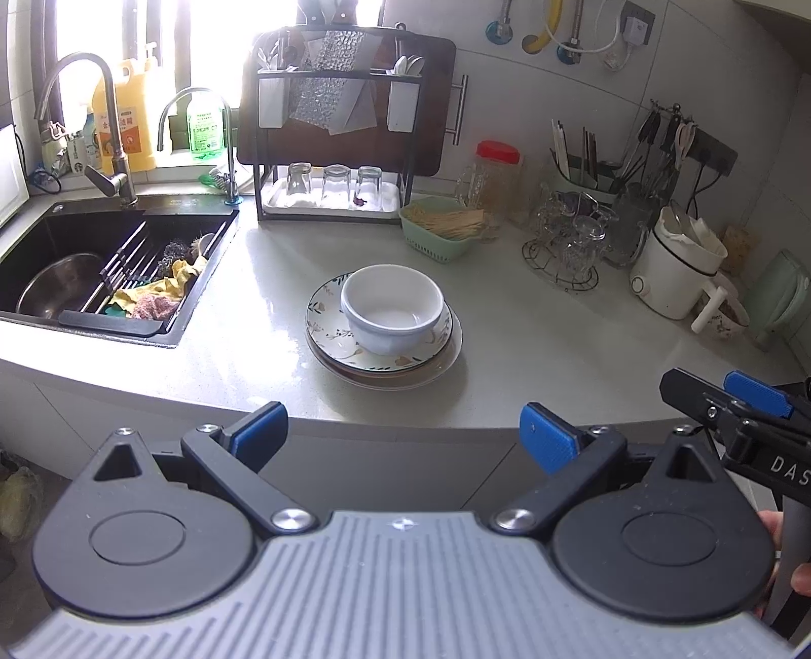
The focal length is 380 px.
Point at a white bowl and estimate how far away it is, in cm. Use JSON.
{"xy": [392, 308], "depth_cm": 49.6}
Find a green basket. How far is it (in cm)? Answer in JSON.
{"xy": [442, 227], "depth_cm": 63.7}
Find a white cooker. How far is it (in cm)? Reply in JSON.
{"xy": [674, 274], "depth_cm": 59.3}
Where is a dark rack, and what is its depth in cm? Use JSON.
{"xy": [409, 144], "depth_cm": 62.3}
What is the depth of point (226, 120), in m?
0.617
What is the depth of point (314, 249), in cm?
63.9
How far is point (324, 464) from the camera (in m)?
0.481
